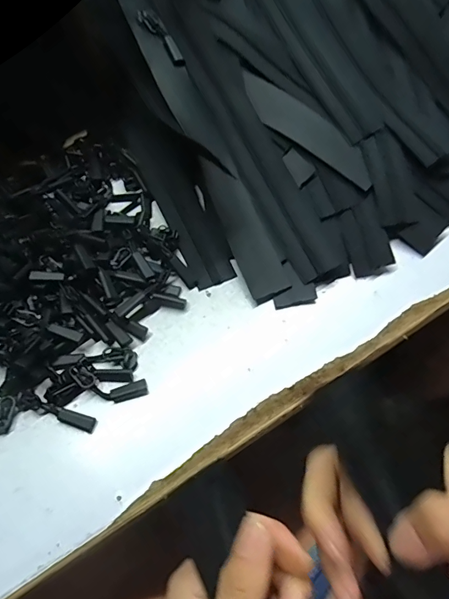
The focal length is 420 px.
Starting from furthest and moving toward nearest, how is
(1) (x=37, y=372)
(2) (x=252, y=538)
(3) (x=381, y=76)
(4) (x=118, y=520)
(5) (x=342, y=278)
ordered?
(3) (x=381, y=76) > (5) (x=342, y=278) > (1) (x=37, y=372) > (4) (x=118, y=520) > (2) (x=252, y=538)

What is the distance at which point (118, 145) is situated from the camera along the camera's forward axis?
366 mm

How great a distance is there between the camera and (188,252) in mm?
327

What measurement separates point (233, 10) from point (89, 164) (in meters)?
0.168

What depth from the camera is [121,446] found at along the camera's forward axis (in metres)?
0.262

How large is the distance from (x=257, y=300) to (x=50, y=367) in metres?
0.147

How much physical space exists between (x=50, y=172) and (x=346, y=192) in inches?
9.42

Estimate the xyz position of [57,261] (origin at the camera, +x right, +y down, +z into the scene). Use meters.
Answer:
(-0.124, -0.028, 0.318)

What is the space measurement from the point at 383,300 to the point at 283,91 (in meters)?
0.177

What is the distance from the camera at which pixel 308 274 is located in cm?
30.5

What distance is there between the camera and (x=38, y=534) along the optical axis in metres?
0.242

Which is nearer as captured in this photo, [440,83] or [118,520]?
[118,520]

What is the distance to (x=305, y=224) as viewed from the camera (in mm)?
315

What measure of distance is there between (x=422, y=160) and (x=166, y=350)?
235 millimetres

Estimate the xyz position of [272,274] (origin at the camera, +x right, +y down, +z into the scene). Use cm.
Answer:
(3.5, -1.8, 30.8)

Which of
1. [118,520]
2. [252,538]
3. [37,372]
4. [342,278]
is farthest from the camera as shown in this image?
[342,278]

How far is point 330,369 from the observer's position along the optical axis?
0.919 ft

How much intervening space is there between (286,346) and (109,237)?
158mm

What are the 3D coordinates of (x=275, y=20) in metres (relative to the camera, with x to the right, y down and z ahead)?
(0.040, -0.221, 0.341)

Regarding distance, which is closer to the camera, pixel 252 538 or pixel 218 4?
pixel 252 538

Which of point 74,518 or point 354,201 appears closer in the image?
point 74,518

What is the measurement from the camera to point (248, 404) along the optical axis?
271mm

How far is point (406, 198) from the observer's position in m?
0.318
